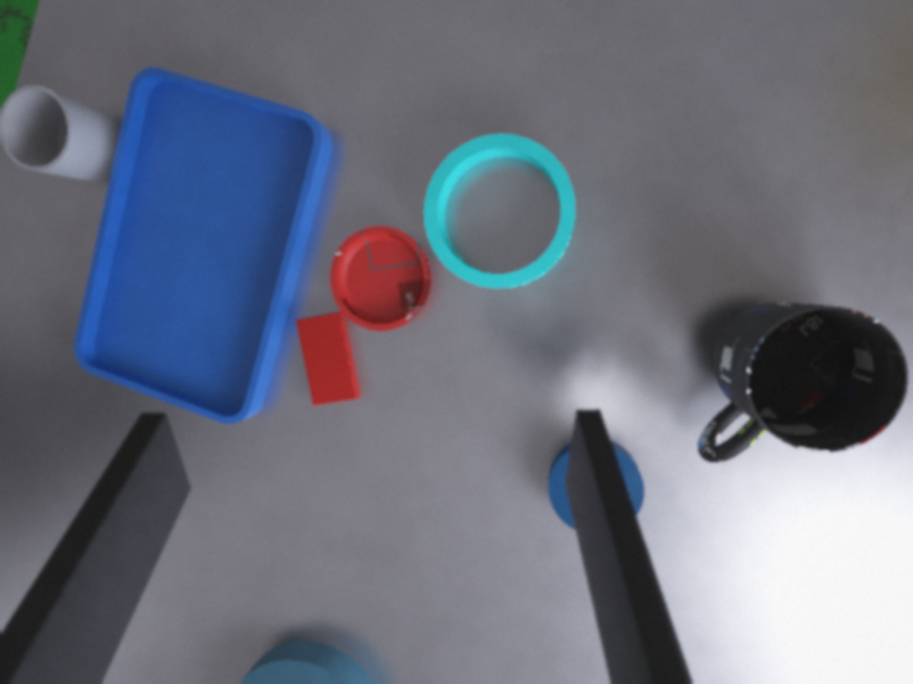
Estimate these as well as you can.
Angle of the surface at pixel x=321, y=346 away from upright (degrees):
90 degrees
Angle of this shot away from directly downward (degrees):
12 degrees
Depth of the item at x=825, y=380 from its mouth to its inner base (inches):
2.8 inches
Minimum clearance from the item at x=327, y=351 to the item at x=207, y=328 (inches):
0.4 inches
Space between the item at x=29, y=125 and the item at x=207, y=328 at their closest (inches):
0.4 inches
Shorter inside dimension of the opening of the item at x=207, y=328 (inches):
5.2 inches
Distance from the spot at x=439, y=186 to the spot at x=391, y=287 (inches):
3.0 inches
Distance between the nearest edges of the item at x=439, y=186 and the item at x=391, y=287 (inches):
0.3 inches
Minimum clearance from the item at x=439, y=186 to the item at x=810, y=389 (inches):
4.3 inches
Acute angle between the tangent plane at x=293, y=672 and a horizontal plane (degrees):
0 degrees
